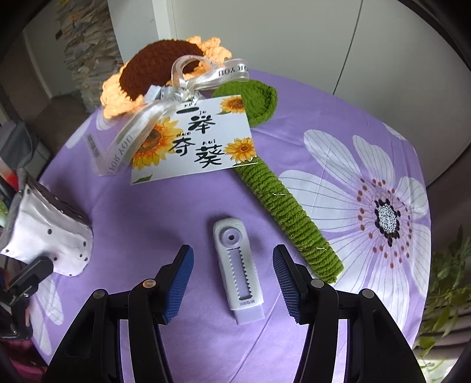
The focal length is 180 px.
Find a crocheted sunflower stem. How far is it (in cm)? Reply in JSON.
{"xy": [257, 176], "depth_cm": 13.7}
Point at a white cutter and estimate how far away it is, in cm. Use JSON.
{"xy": [238, 267], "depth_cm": 11.8}
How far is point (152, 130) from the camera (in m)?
0.153
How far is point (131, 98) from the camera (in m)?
0.182
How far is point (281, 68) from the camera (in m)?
0.401
